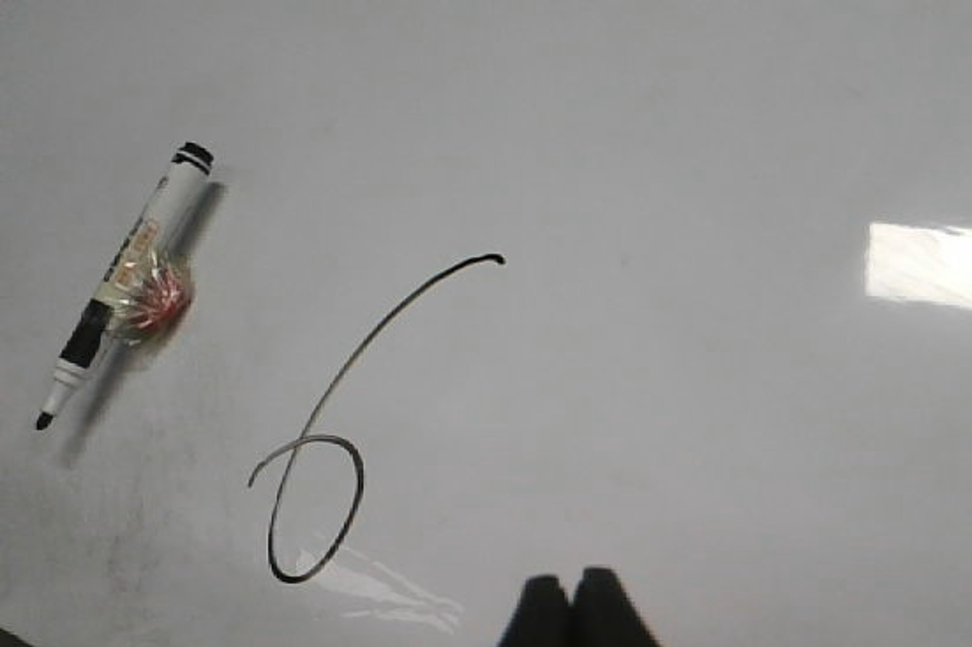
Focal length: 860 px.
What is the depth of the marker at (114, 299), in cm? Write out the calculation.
Actual size ≈ 14.1 cm
Endpoints: (38, 429), (203, 148)
Size in pixels = √((203 - 38)² + (429 - 148)²) = 326 px
Depth = focal length × actual size / size in pixels = 860 × 14.1 / 326 = 37.2 cm
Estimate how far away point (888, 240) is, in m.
0.27
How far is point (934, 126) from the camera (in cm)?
27.3
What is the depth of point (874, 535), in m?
0.24
